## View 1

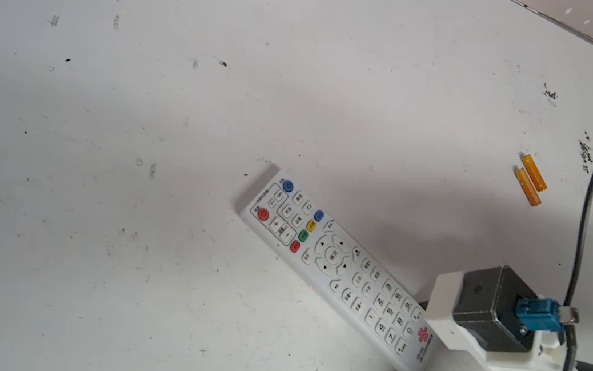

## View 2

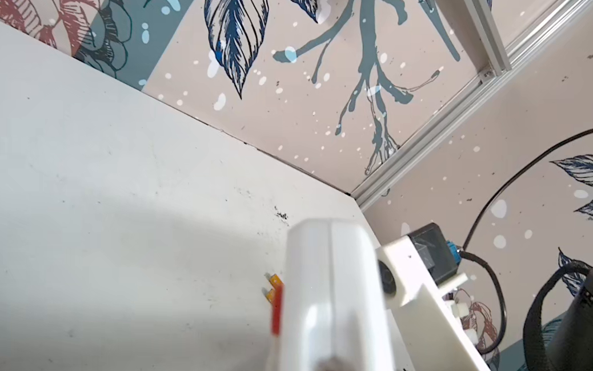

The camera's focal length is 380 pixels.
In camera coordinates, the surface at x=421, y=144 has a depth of 87.6 cm.
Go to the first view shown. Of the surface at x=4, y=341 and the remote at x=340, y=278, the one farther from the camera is the remote at x=340, y=278.
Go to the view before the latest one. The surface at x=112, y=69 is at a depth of 29.6 cm.
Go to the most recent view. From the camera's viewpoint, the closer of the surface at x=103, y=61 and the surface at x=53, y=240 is the surface at x=53, y=240.
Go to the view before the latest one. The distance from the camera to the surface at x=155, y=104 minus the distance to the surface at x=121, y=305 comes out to 5.3 cm.
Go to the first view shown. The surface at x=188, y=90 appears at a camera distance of 31.4 cm.
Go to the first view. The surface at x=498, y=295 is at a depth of 19.1 cm.
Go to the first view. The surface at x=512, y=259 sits 39.4 cm from the camera.
